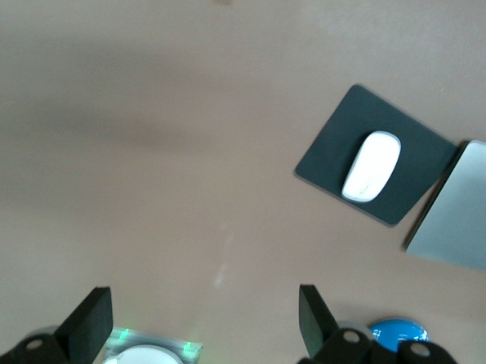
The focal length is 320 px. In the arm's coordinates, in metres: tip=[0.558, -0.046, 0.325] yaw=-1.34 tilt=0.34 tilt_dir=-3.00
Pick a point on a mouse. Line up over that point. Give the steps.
Mouse: at (371, 165)
Spot straight below the gripper: (226, 121)
Offset right in the picture ≈ 0.213 m
Offset up in the picture ≈ -0.061 m
Picture right, in the arm's axes = (cos(yaw), sin(yaw)) = (cos(-1.34), sin(-1.34)) = (0.229, -0.973)
Picture up, in the arm's axes = (-sin(yaw), cos(yaw)) = (0.973, 0.229)
Move = offset right × picture right + offset up × picture up = 0.213 × (0.229, -0.973) + (-0.061) × (0.973, 0.229) = (-0.011, -0.221) m
Goal = tip + move = (0.558, -0.046) + (-0.011, -0.221) = (0.547, -0.267) m
Length of the move = √((-0.011)² + (-0.221)²) = 0.221 m
Already lined up (within 0.02 m)? 0.221 ≥ 0.02, so no
